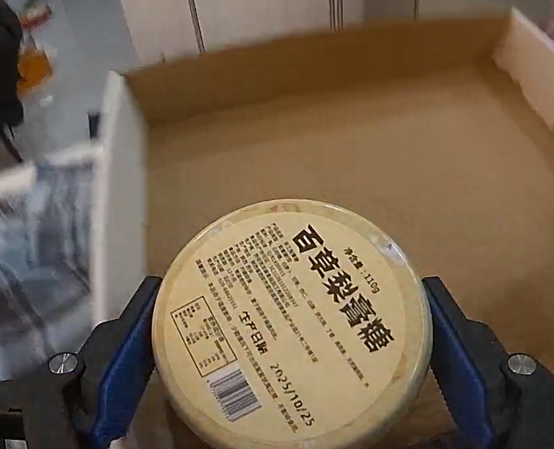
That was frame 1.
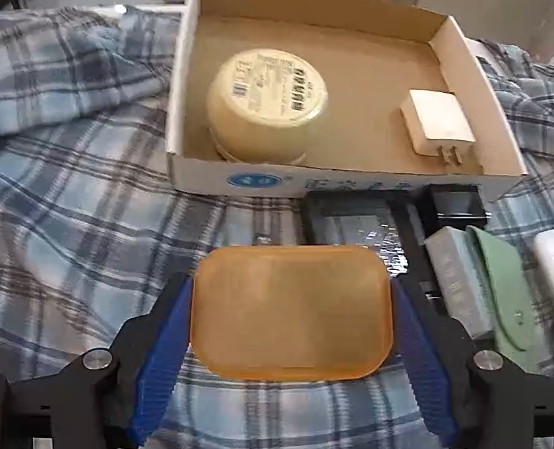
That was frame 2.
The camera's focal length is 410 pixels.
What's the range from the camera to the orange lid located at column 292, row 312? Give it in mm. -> 114 mm
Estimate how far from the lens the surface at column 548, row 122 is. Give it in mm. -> 301 mm
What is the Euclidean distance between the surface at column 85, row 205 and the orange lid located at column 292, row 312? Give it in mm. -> 163 mm
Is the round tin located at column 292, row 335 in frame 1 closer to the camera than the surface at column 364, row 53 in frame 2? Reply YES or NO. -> YES
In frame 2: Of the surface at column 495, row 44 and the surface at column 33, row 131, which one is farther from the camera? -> the surface at column 495, row 44
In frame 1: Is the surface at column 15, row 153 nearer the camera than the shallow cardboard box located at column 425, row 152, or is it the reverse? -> the shallow cardboard box located at column 425, row 152
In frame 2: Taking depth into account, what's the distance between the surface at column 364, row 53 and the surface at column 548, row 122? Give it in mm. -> 185 mm
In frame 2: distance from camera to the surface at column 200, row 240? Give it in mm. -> 225 mm
